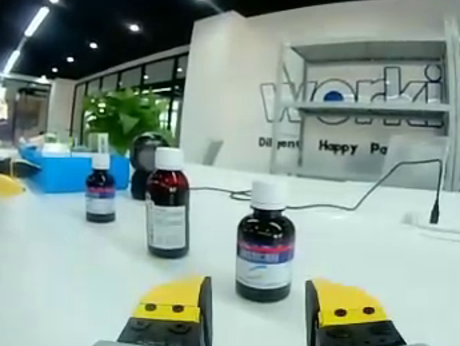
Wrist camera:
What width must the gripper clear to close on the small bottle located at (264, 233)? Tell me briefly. It's about 0.043 metres across.
